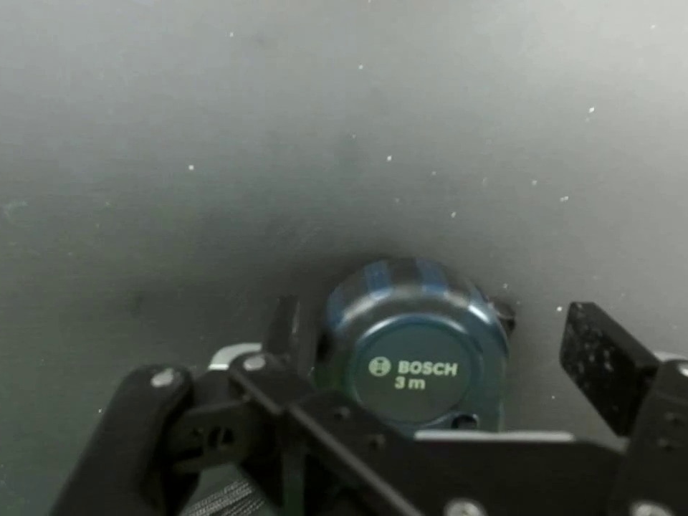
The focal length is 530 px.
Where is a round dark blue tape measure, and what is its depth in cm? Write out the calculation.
Location: (416, 352)
Opposite edges: (319, 333), (507, 356)
Size in pixels = sqrt((507 - 319)^2 + (356 - 333)^2) = 189 px
Real size ≈ 5.7 cm
Distance = focal length * real size / size in pixels = 530 * 5.7 / 189 = 16.0 cm
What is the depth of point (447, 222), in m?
0.18
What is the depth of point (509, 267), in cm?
18.4
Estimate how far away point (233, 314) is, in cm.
18.8
